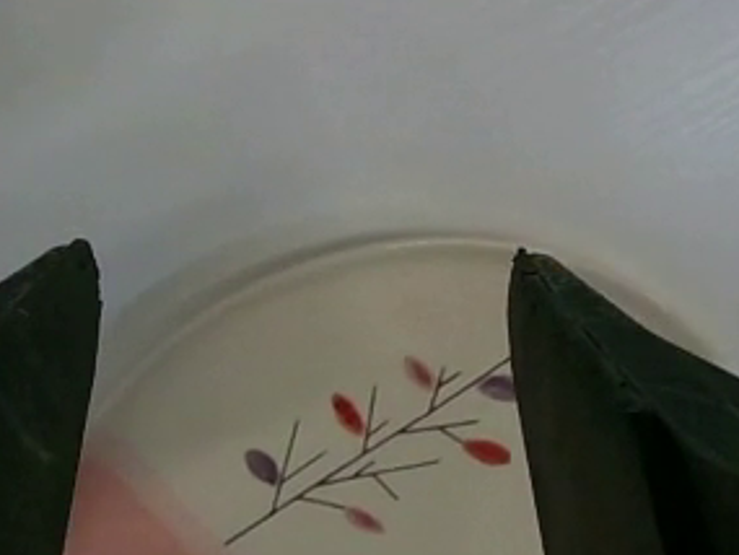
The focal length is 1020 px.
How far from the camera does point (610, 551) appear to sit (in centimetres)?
9.6

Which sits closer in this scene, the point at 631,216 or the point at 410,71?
the point at 410,71

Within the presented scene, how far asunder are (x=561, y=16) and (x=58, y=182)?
13.0 cm

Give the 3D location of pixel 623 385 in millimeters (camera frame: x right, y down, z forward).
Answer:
(23, 10, 95)

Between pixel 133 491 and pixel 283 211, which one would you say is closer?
pixel 283 211

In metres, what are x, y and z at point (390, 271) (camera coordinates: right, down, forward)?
(0.005, -0.002, 0.263)

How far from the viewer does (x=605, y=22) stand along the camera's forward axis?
247mm

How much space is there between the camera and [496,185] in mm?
260

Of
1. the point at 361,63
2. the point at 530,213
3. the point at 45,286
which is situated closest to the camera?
the point at 45,286

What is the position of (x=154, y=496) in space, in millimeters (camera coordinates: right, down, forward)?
(-57, 57, 278)

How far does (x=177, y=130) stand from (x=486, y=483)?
0.129m

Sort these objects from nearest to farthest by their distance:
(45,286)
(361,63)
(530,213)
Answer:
(45,286) → (361,63) → (530,213)

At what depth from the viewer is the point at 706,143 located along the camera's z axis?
10.37 inches

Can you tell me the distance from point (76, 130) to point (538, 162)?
0.115 m

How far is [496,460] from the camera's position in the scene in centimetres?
28.6

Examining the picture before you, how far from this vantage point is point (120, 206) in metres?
0.249

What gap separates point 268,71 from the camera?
0.791 ft

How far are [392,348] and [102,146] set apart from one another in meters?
0.091

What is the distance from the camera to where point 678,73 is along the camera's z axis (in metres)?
0.255

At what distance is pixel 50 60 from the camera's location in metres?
0.234

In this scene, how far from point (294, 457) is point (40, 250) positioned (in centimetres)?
8.7

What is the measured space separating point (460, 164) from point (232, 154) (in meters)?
0.057
